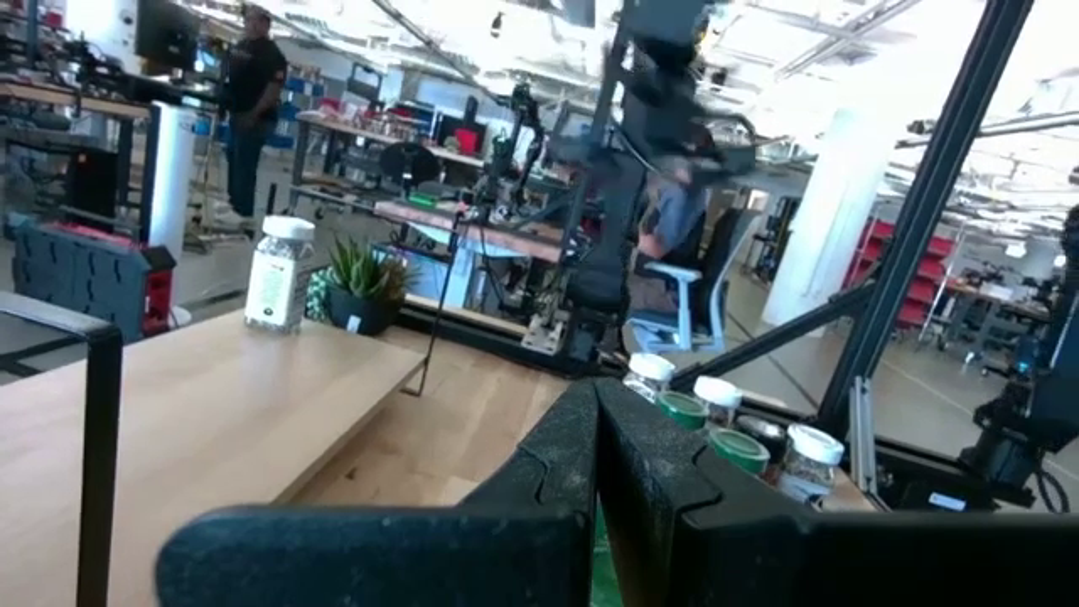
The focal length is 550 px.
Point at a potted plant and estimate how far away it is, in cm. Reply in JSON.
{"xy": [368, 272], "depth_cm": 68.3}
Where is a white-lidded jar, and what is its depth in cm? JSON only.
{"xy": [717, 393], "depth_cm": 49.1}
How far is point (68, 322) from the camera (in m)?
0.157
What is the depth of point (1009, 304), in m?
3.960
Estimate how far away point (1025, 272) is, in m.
3.897
